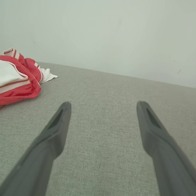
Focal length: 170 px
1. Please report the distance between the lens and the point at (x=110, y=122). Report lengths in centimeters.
28 centimeters.
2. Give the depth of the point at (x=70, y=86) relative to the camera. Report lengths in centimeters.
38 centimeters.
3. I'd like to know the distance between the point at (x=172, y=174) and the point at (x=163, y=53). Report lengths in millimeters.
621 millimeters.
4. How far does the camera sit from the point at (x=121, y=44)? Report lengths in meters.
0.61 meters.
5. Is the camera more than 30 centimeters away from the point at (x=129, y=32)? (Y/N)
Y.
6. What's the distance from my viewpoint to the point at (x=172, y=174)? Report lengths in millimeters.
64 millimeters.
